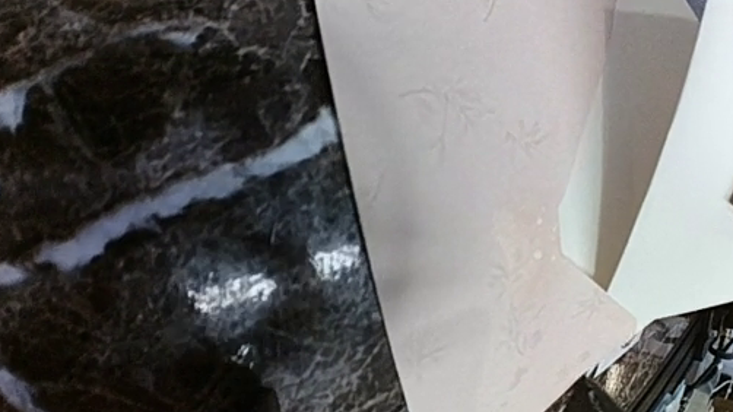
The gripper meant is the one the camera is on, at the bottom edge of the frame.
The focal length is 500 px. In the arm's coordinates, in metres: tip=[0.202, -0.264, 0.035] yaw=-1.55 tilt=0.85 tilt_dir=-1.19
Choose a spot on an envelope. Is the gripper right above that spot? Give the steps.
Envelope: pixel (552, 135)
Going straight down, the gripper lands at: (350, 366)
Error right in the picture ≈ 0.083 m
Error up in the picture ≈ 0.046 m
Picture right, in the arm's axes = (cos(yaw), sin(yaw)) = (cos(-1.55), sin(-1.55)) = (0.021, -1.000)
Picture up, in the arm's axes = (-sin(yaw), cos(yaw)) = (1.000, 0.021)
Move = error right · picture right + error up · picture up = 0.083 · (0.021, -1.000) + 0.046 · (1.000, 0.021) = (0.048, -0.082) m
Goal = tip + move = (0.202, -0.264) + (0.048, -0.082) = (0.250, -0.346) m
Length of the move = √(0.048² + (-0.082)²) = 0.095 m
Lined up (within 0.02 m)? 0.095 ≥ 0.02, so no
